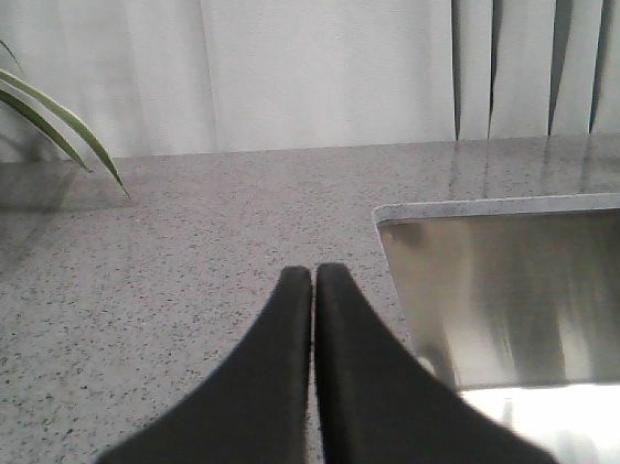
**Question:** Report the distance the green leaf seen at (67, 117) lies ahead of the fingertips along the gripper's heading. Roughly is fine. Write numbers in words.
**Answer:** Thirty-two centimetres.

**Question:** The green leaf seen at (67, 117) — left of the gripper or not? (Y/N)
**Answer:** Y.

